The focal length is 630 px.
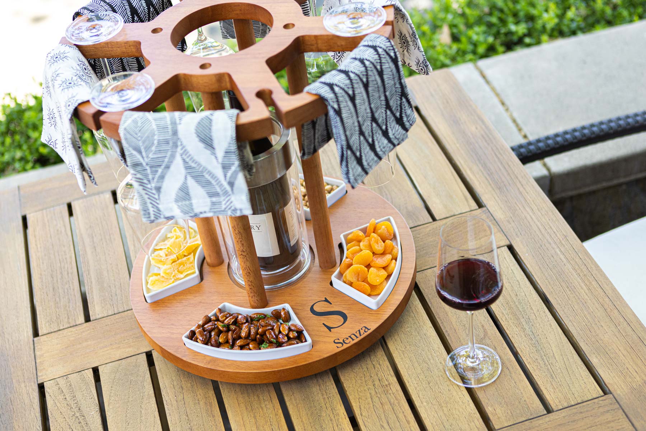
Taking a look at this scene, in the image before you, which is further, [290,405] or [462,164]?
[462,164]

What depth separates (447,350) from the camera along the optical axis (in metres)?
1.18

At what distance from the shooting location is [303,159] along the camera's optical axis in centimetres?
105

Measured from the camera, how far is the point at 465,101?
1.70m

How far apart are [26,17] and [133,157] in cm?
304

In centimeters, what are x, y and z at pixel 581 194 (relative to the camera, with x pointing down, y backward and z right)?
(-7, -206, 84)

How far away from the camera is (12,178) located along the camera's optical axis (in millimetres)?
2080

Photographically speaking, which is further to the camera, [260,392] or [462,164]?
[462,164]

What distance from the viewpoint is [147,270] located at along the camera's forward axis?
129 cm

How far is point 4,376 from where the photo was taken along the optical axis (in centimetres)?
121

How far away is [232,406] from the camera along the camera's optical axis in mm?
1114

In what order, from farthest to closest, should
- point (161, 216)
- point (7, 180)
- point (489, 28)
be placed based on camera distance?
point (489, 28)
point (7, 180)
point (161, 216)

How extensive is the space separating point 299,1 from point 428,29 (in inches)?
59.8

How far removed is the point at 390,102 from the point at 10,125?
2.03m

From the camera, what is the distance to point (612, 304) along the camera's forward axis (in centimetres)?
120

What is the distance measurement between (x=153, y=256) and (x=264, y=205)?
1.06ft

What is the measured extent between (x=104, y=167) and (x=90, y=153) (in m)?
0.91

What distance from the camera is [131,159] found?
34.0 inches

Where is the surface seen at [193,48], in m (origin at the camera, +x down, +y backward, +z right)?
(-0.33, -1.25, -0.26)

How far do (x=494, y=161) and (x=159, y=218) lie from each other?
0.91 meters

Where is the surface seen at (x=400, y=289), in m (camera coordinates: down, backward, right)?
(0.14, -1.21, 0.15)

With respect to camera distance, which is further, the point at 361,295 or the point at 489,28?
the point at 489,28

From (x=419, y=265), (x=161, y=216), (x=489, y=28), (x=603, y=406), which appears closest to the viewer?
(x=161, y=216)
